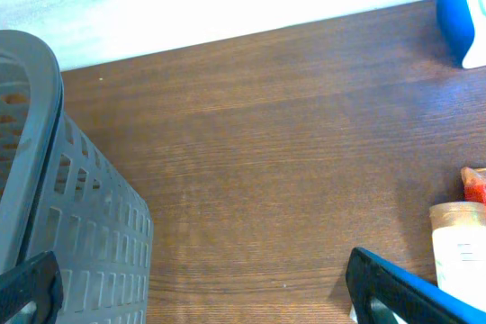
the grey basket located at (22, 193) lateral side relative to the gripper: Left
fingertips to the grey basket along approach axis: 4.7 centimeters
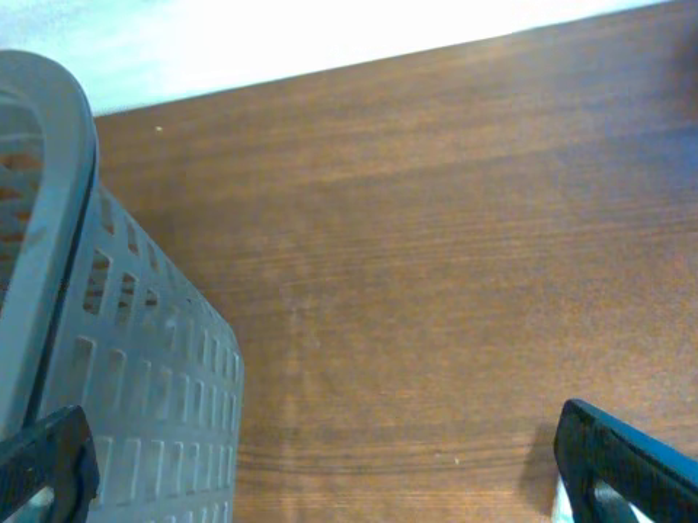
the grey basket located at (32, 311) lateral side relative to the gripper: Left
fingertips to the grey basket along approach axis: 5.0 centimeters
